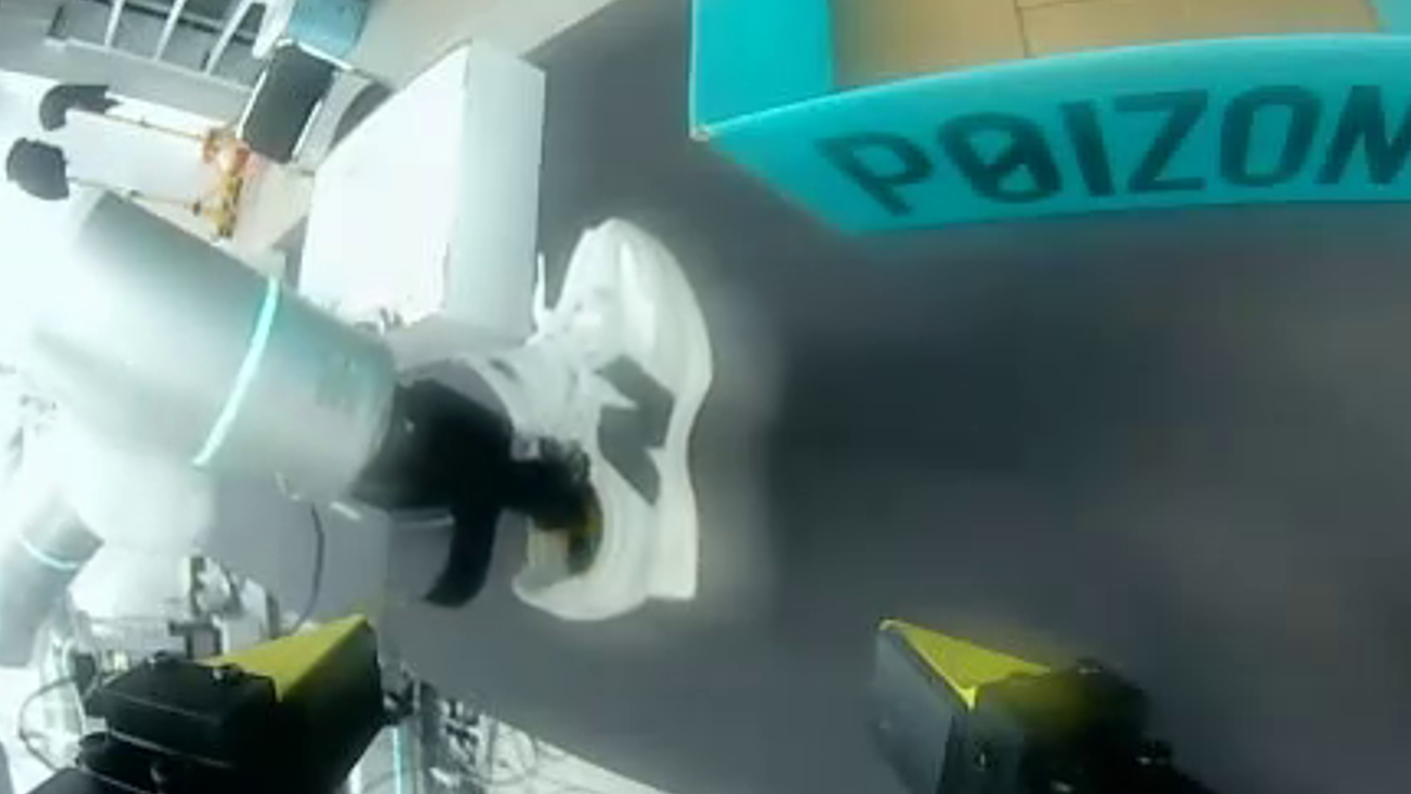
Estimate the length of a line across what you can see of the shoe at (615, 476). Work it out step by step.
Real size ≈ 25.6 cm
Opposite edges: (571, 259), (642, 603)
Size in the image = √((642 - 571)² + (603 - 259)²) = 351 px
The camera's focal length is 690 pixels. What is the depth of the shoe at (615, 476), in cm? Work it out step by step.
Distance from the camera = focal length × real size / size in the image = 690 × 25.6 / 351 = 50.3 cm
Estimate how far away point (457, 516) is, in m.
0.352
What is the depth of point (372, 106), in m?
1.561
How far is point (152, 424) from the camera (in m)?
0.252
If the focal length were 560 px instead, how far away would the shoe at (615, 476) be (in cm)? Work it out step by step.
Distance from the camera = focal length × real size / size in the image = 560 × 25.6 / 351 = 40.8 cm
